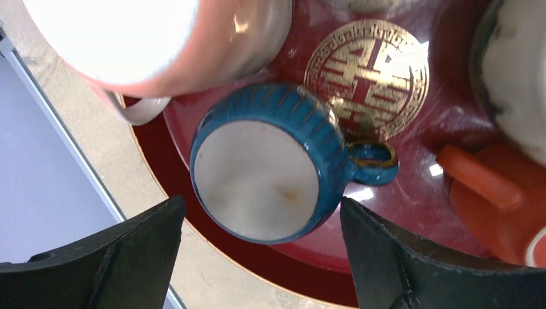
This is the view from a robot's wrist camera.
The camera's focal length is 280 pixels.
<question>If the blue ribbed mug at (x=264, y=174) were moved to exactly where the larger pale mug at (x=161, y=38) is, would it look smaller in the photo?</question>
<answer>no</answer>
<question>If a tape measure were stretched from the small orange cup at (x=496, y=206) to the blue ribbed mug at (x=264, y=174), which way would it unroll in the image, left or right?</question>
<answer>left</answer>
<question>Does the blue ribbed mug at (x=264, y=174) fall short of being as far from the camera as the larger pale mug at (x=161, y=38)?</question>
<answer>no</answer>
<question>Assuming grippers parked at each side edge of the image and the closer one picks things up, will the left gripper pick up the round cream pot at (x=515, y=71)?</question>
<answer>no</answer>
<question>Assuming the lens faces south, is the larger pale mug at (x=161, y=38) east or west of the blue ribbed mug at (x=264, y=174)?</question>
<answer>east</answer>
